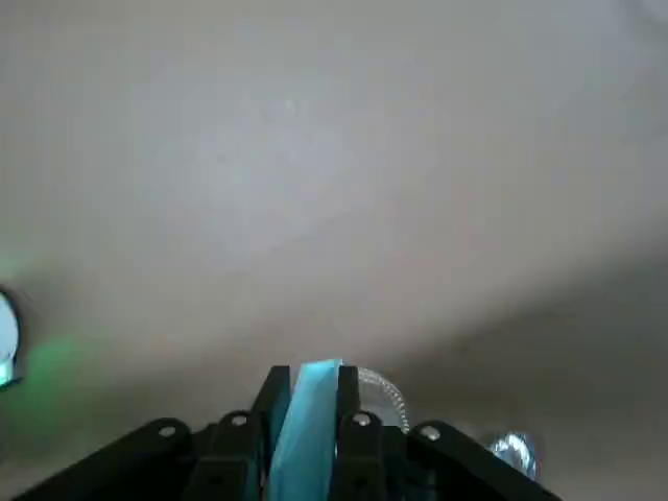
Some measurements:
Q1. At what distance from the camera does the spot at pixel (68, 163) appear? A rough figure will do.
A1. 56cm or so.

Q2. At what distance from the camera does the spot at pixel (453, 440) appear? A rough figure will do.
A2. 10cm or so.

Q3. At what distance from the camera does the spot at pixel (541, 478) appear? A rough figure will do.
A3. 49cm or so.

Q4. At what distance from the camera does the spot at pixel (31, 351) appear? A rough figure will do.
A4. 61cm or so.

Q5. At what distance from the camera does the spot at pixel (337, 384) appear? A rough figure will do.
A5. 15cm or so.

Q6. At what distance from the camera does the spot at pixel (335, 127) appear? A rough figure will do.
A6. 48cm or so.

